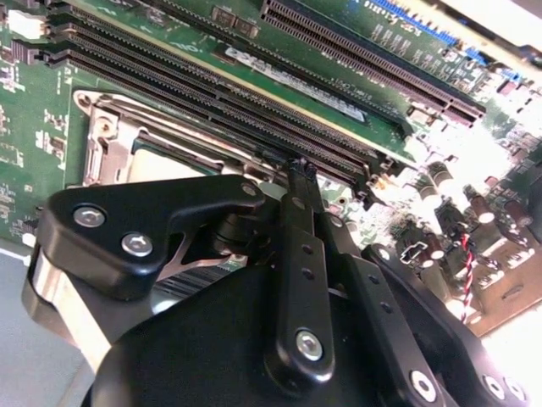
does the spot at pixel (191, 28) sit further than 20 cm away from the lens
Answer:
No
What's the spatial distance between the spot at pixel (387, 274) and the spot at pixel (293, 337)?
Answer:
5.8 cm
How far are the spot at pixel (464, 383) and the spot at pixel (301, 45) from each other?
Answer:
11.7 cm
